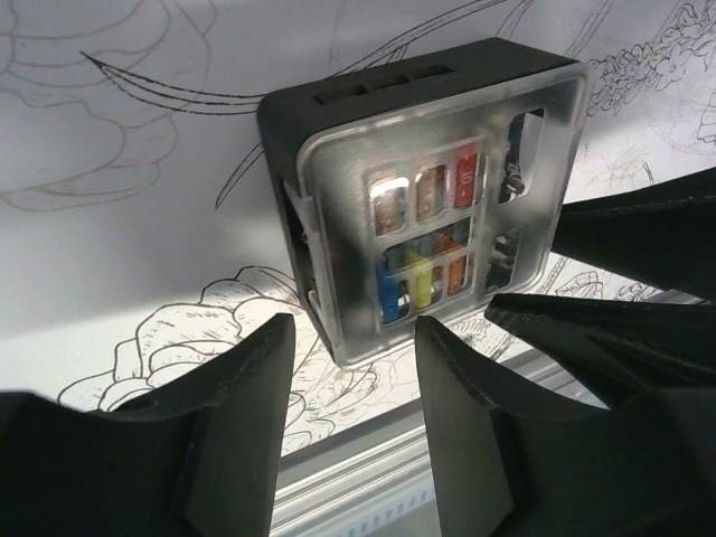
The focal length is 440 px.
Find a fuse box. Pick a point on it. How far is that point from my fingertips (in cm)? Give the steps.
Where the fingertips would meet: pixel (340, 322), depth: about 15.0 cm
Fuse box: pixel (421, 168), depth: about 11.5 cm
Forward = object depth - fingertip depth = 11.5 - 15.0 = -3.5 cm
Right of the fingertips: about 2.3 cm
Down from the fingertips: about -4.5 cm
Total distance = sqrt(forward^2 + right^2 + down^2) = sqrt((-3.5)^2 + 2.3^2 + (-4.5)^2) = 6.1 cm
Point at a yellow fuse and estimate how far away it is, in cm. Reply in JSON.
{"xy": [421, 265], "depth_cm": 13.6}
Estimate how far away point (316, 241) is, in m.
0.113
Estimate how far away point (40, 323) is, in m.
0.128
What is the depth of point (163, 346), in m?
0.154
